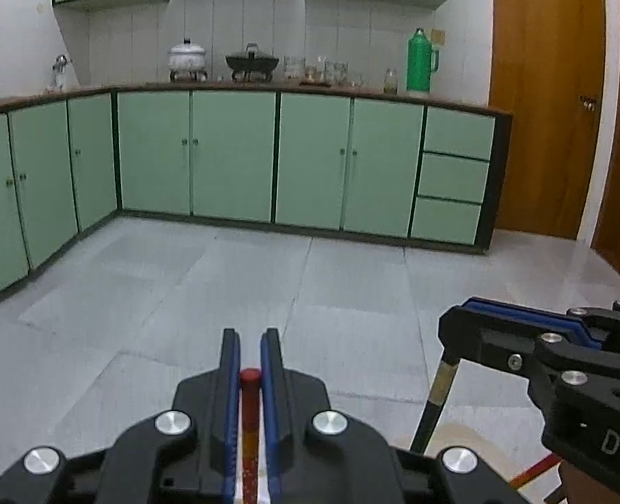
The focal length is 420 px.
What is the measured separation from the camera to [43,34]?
6.289ft

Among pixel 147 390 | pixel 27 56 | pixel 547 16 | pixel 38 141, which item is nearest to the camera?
pixel 147 390

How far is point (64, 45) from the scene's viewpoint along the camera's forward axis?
2149 millimetres

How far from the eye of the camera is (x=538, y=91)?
227.2 cm

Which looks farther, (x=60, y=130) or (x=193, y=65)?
(x=193, y=65)

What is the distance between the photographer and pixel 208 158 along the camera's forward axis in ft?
7.037

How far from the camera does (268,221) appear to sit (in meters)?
2.253

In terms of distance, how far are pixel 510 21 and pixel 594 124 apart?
2.931ft

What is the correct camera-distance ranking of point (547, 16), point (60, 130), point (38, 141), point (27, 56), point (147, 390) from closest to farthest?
point (147, 390)
point (38, 141)
point (60, 130)
point (27, 56)
point (547, 16)

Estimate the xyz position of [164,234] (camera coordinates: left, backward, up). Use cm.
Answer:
(76.3, -212.1, 8.9)

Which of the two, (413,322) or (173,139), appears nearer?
(413,322)

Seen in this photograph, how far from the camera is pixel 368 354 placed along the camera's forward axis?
53.41 inches

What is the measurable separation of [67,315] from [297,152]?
132.8 cm

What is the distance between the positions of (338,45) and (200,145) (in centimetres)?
104.1

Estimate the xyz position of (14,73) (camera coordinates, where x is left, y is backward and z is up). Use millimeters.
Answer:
(1615, -1757, 1006)

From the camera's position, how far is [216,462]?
0.072 meters

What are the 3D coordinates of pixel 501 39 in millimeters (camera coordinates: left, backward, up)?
(-1234, -2177, 1283)

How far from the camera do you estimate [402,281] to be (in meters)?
1.859

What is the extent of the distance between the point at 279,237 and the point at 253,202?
236mm

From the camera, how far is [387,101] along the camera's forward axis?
6.297ft

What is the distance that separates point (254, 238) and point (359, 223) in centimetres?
55.5

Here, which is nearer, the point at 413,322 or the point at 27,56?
the point at 413,322

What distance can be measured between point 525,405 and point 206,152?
1877 millimetres
